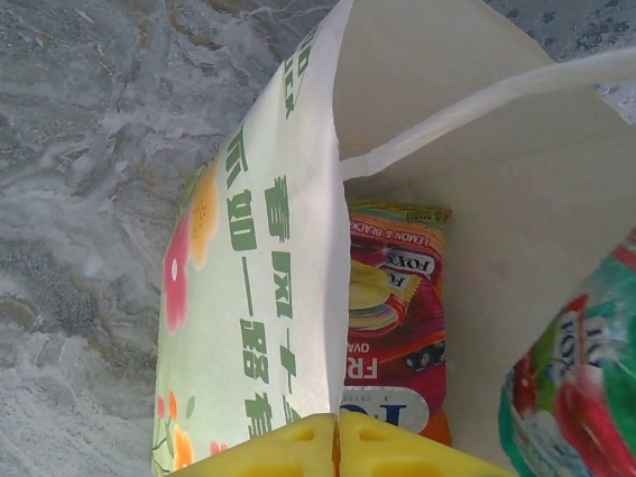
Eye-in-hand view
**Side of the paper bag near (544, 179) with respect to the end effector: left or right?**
Right.

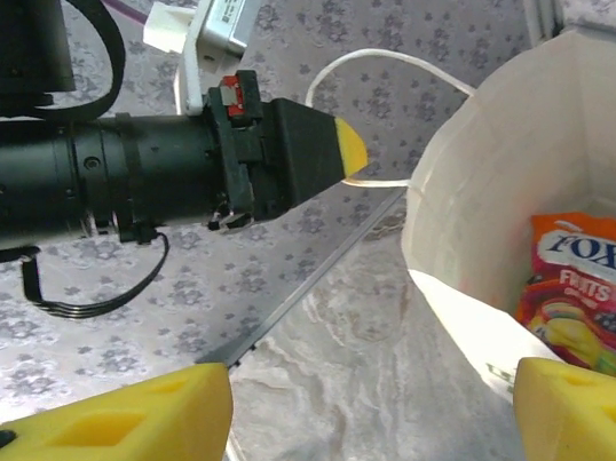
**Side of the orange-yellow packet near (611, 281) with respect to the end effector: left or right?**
Right.

